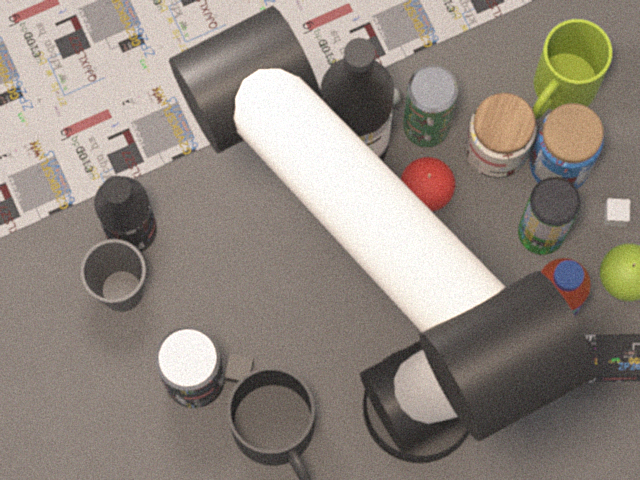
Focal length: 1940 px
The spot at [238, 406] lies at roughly 2.1 metres from the camera.
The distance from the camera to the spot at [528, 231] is 2.1 metres.
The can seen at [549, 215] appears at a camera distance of 2.0 metres.
